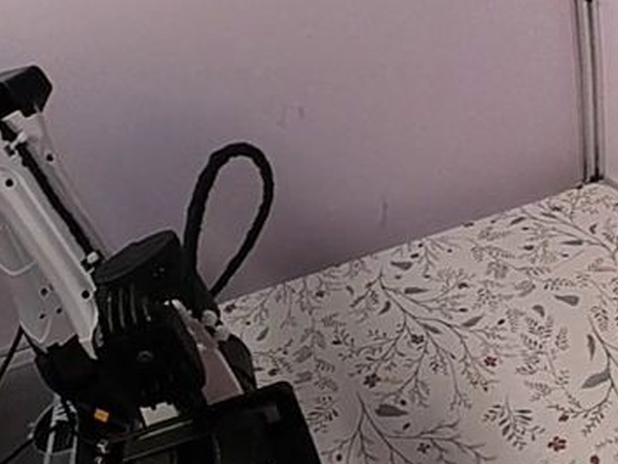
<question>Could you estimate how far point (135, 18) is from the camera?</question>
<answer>67.7 centimeters</answer>
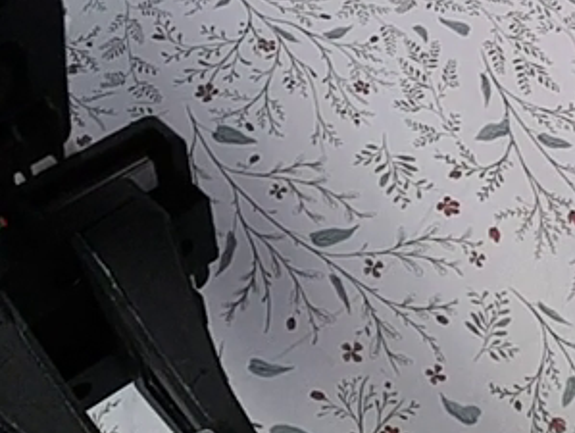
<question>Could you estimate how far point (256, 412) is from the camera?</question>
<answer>37.3 centimeters</answer>
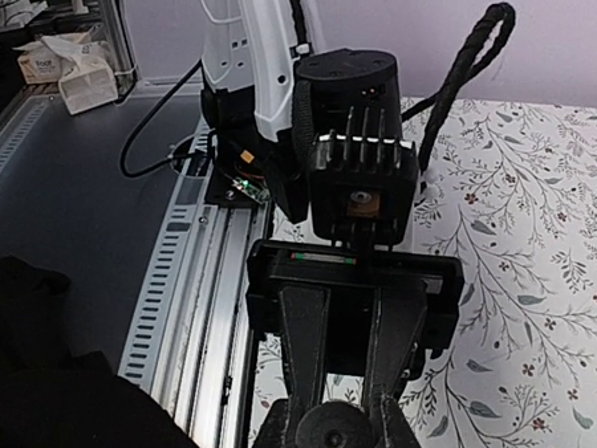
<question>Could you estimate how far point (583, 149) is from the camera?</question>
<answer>60.2 centimeters</answer>
